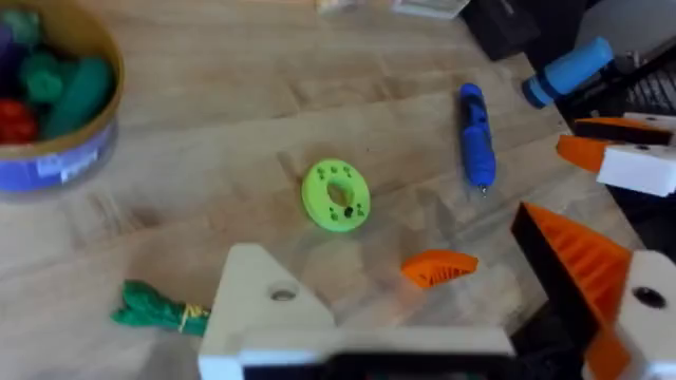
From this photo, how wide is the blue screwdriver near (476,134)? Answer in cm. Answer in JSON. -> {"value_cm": 4.7}
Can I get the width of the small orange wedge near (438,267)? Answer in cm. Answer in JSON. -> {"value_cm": 4.3}
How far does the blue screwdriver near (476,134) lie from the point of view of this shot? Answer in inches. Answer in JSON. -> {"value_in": 24.7}
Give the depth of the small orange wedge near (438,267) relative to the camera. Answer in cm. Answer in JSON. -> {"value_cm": 44.4}
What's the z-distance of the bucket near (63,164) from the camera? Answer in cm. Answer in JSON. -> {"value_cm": 28.3}
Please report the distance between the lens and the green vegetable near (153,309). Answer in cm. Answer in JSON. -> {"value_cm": 31.2}
